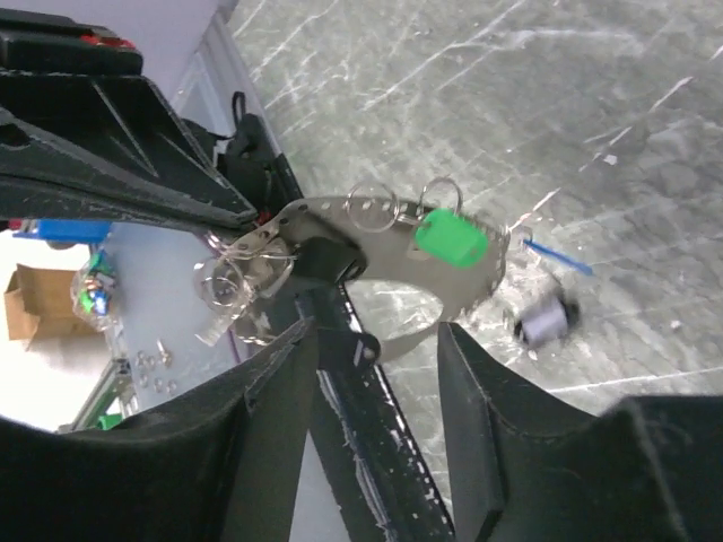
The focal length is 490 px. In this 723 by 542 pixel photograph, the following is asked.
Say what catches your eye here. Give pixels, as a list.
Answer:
- keyring (397, 211)
- green key (450, 239)

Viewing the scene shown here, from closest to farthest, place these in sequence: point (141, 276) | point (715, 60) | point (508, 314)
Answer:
point (715, 60), point (508, 314), point (141, 276)

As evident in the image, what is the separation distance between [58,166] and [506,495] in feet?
0.591

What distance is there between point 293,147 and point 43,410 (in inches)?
101.52

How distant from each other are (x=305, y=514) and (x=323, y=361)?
0.522 feet

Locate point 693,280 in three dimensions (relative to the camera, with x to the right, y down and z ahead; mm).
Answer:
(193, 6, 271)

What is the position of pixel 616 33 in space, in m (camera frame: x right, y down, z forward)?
(0.167, -0.156, 0.308)

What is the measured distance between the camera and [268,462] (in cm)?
9.5

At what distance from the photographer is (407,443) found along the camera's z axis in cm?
41.7

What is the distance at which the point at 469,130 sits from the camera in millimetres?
387

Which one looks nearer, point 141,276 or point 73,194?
point 73,194

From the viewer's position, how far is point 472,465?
3.38 inches

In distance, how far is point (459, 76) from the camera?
396 millimetres

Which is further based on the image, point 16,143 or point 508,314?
point 508,314

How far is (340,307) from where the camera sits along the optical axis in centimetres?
48.5

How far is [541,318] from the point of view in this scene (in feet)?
1.103

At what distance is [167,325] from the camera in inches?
29.72

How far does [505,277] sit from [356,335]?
0.547 feet
